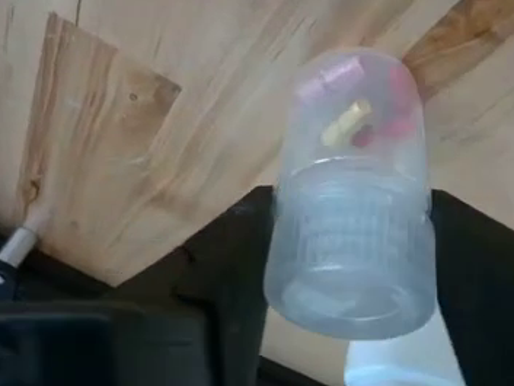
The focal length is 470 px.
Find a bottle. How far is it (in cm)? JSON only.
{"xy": [350, 216], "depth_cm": 9.0}
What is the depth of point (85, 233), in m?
0.243
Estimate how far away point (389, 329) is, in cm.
9.3
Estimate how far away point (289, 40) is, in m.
0.129
